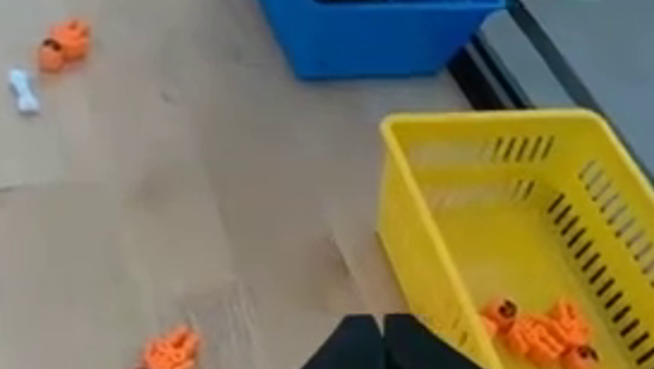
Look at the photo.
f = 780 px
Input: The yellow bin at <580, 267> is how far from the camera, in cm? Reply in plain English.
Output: From the viewpoint of this photo, the yellow bin at <580, 267> is 36.1 cm away.
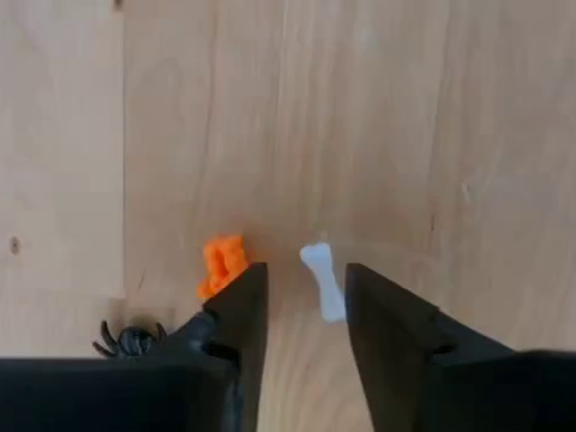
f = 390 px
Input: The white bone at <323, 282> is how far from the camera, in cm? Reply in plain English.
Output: From the viewpoint of this photo, the white bone at <323, 282> is 10.6 cm away.
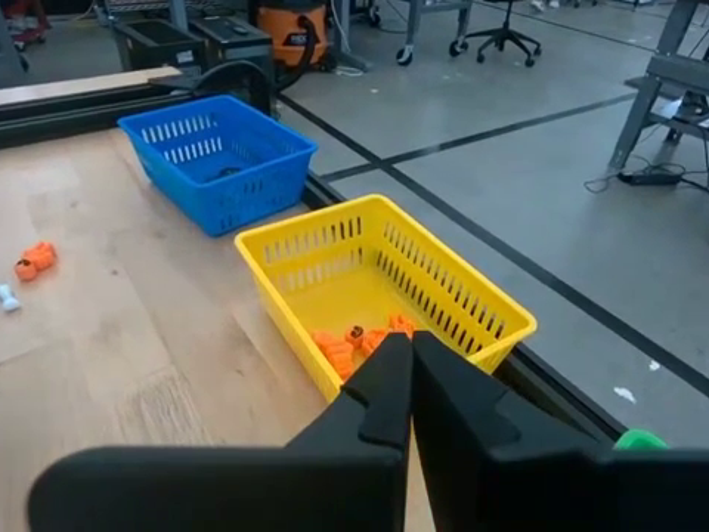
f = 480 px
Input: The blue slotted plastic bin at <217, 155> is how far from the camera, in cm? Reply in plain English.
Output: From the viewpoint of this photo, the blue slotted plastic bin at <217, 155> is 49.0 cm away.
